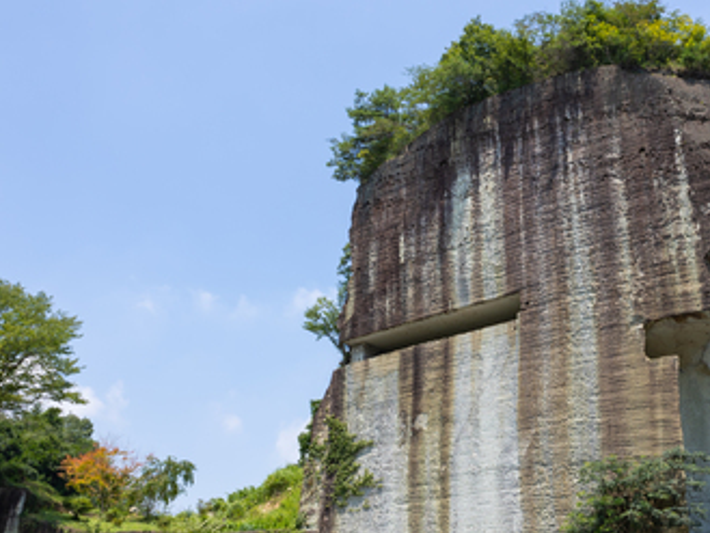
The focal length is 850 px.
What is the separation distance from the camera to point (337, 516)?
24335mm

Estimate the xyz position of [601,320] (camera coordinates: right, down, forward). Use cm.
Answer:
(619, 135, 2069)

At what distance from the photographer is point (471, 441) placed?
22181mm

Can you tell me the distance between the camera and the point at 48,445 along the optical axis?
34926mm

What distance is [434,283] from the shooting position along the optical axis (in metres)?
24.8

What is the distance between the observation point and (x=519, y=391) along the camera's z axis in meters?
21.7

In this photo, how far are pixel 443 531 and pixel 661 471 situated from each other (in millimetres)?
6442

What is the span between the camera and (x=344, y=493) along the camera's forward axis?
24383mm

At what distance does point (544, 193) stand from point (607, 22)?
5723mm

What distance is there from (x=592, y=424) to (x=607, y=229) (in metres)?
5.10

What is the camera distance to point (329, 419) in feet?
84.2

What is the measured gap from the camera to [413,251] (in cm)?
2573

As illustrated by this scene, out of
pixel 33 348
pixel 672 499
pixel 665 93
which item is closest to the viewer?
pixel 672 499

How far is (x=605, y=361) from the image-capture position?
20216mm

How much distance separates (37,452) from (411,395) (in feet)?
56.4

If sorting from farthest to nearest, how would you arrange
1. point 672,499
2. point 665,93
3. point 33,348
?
point 33,348
point 665,93
point 672,499

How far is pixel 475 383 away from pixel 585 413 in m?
3.54

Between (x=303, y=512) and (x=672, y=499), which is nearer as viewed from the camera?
(x=672, y=499)

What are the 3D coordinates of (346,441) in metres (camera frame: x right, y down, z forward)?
(-0.22, 5.15, 25.04)

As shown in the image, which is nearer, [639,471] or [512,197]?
[639,471]

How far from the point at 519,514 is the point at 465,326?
248 inches

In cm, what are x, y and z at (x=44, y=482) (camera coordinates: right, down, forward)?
(-1194, 844, 3470)

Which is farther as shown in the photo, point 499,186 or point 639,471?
point 499,186
